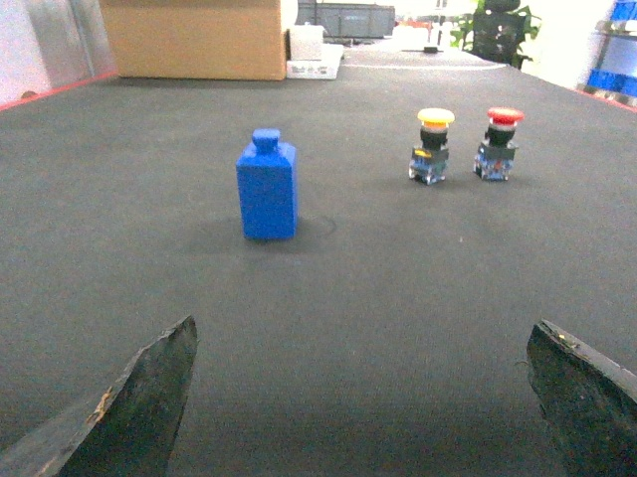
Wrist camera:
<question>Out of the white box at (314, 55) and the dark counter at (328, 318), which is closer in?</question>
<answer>The closer one is the dark counter.</answer>
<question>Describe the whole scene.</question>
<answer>A wide dark grey surface holds a blue bottle-shaped block on the left and two push buttons, one yellow and one red, further back on the right. A cardboard box and some white items are at the far end. Dark gripper fingers show at the lower left and right edges.</answer>
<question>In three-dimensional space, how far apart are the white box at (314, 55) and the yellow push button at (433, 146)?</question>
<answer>It comes to 805 millimeters.</answer>
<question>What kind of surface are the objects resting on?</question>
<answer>A flat, dark grey surface</answer>
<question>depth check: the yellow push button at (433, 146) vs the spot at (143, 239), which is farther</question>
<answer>The farther one is the yellow push button at (433, 146).</answer>
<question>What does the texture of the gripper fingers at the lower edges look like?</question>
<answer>Rough and ridged</answer>
